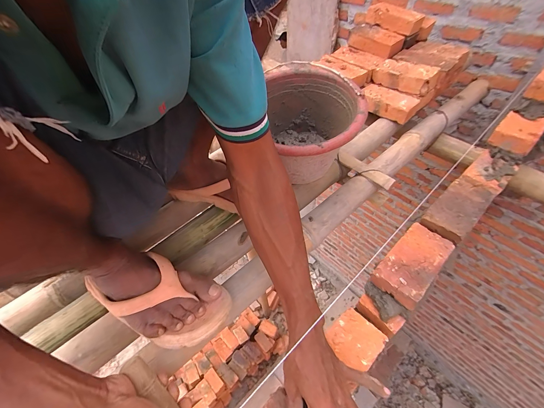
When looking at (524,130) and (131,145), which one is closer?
(131,145)

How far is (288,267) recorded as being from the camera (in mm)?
325

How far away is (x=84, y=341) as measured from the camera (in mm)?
373

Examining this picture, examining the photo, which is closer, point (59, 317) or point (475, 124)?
point (59, 317)

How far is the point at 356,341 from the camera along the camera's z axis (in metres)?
0.408

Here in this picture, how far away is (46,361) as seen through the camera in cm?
26.3

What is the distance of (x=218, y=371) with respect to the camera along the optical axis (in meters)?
1.823

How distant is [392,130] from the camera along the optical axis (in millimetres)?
698

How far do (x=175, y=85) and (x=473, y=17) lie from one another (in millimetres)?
1156

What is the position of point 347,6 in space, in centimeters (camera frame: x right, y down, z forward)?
(34.2, -89.0, 112.5)

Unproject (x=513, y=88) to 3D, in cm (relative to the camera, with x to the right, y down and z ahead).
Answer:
(85.7, -40.8, 88.6)

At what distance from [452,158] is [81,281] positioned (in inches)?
37.58

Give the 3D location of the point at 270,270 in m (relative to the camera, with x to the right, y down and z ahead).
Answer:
(-0.001, 0.092, 0.344)

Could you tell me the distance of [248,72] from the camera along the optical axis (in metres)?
0.260

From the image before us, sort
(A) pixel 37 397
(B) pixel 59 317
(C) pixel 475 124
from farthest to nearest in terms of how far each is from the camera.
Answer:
(C) pixel 475 124
(B) pixel 59 317
(A) pixel 37 397

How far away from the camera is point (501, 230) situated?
1.179 meters

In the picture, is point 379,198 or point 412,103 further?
point 412,103

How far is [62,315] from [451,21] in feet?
4.558

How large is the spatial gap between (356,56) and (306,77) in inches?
13.78

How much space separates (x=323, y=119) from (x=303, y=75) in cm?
10.7

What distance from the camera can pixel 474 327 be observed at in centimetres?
159.2

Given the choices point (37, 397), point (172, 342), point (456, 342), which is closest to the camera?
point (37, 397)

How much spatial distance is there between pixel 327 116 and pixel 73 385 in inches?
24.07
